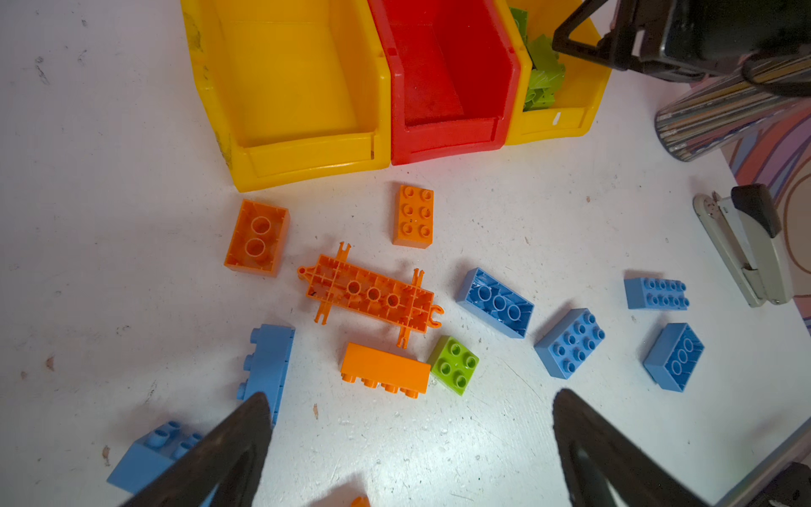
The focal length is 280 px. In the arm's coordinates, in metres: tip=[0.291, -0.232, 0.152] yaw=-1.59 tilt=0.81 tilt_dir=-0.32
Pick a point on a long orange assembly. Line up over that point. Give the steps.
Long orange assembly: at (371, 296)
Where the gripper would land: (357, 377)
Error right in the picture ≈ 0.011 m
Error up in the picture ≈ 0.054 m
Picture right, in the arm's axes = (cos(yaw), sin(yaw)) = (cos(-1.59), sin(-1.59)) = (-0.019, -1.000)
Picture up, in the arm's axes = (-sin(yaw), cos(yaw)) = (1.000, -0.019)
Move = error right · picture right + error up · picture up = 0.011 · (-0.019, -1.000) + 0.054 · (1.000, -0.019) = (0.054, -0.012) m
New position = tip + move = (0.291, -0.232) + (0.054, -0.012) = (0.345, -0.244) m
Distance to move = √(0.054² + (-0.012)²) = 0.055 m
Lined up to begin with (within 0.02 m)? 0.055 ≥ 0.02, so no
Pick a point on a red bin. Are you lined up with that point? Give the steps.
Red bin: at (442, 136)
Where the gripper would land: (357, 377)
Error right in the picture ≈ 0.065 m
Error up in the picture ≈ 0.184 m
Picture right, in the arm's axes = (cos(yaw), sin(yaw)) = (cos(-1.59), sin(-1.59)) = (-0.019, -1.000)
Picture up, in the arm's axes = (-sin(yaw), cos(yaw)) = (1.000, -0.019)
Move = error right · picture right + error up · picture up = 0.065 · (-0.019, -1.000) + 0.184 · (1.000, -0.019) = (0.183, -0.068) m
New position = tip + move = (0.291, -0.232) + (0.183, -0.068) = (0.474, -0.300) m
Distance to move = √(0.183² + (-0.068)²) = 0.195 m
Lined up (within 0.02 m)? 0.195 ≥ 0.02, so no
